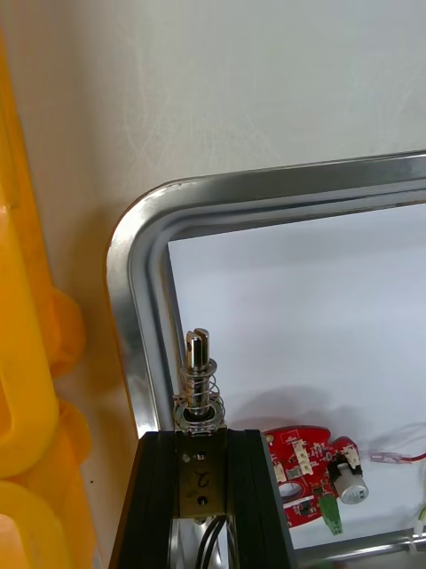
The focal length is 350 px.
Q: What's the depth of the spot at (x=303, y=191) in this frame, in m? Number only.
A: 0.141
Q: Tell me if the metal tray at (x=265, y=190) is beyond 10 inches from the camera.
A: No
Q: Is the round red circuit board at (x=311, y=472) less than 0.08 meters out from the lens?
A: No
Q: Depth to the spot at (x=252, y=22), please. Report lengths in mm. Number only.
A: 153
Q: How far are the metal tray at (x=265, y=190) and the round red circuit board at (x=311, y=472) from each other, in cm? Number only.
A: 15.1
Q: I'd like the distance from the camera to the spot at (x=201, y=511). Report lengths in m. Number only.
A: 0.093
